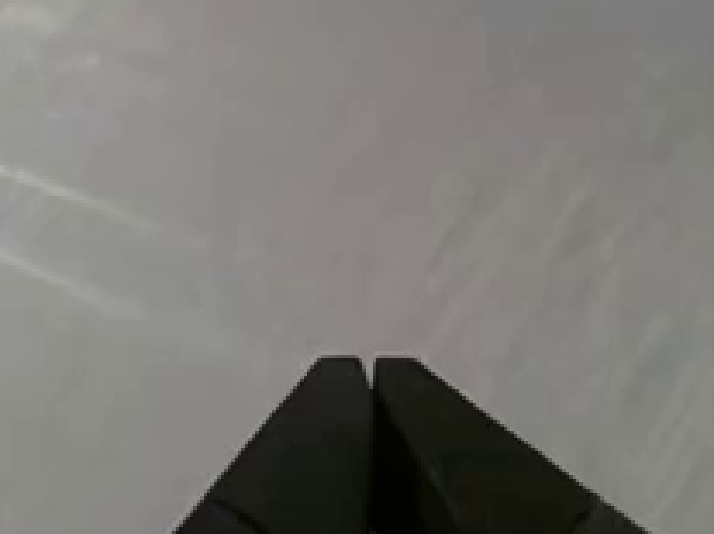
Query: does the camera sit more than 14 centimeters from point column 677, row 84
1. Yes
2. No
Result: 1
